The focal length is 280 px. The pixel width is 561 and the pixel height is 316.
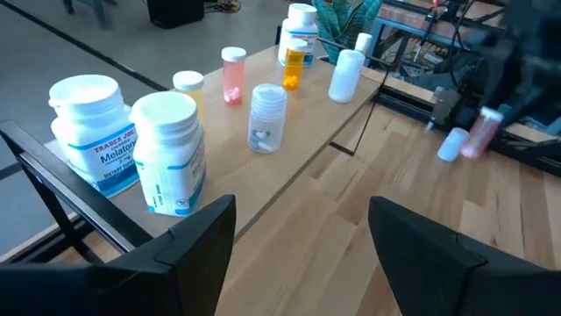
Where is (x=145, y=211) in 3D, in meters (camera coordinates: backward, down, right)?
(-0.217, 0.039, -0.105)

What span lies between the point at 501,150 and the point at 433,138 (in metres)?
0.143

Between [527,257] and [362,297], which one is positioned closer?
[362,297]

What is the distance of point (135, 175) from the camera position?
0.752ft

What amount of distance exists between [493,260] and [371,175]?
1.498ft

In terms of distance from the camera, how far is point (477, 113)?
60.2 centimetres

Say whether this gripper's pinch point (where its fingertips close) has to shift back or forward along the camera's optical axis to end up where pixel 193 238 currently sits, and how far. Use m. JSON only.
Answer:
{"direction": "back", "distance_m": 0.040}

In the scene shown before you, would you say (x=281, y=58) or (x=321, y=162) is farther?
(x=321, y=162)

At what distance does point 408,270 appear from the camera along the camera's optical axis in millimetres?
80

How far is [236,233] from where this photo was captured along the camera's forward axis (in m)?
0.215

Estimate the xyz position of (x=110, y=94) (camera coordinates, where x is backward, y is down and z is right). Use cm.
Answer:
(-18.4, -4.3, -11.2)

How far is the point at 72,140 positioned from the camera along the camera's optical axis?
181 mm

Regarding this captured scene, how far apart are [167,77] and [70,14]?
1.760 m

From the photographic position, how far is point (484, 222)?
45.5cm

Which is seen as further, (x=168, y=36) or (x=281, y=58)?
(x=168, y=36)

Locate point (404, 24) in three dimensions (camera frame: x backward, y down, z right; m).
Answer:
(-1.563, -0.755, 0.679)

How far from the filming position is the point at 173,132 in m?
0.180

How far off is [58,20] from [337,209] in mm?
3740

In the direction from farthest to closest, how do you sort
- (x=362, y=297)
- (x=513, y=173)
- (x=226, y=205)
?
(x=513, y=173) > (x=362, y=297) > (x=226, y=205)

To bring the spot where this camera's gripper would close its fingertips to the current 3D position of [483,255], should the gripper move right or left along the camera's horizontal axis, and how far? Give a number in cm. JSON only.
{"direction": "right", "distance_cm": 3.5}

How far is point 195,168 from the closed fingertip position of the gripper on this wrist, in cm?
12.2

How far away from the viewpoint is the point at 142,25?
307.4cm

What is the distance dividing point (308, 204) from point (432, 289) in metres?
0.368

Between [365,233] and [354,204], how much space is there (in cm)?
5.3

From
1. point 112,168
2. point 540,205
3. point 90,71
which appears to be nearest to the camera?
point 112,168

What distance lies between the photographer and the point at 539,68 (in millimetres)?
281

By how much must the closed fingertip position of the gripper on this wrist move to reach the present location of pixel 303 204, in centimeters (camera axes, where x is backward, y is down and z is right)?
(-32.8, 4.8, 2.3)
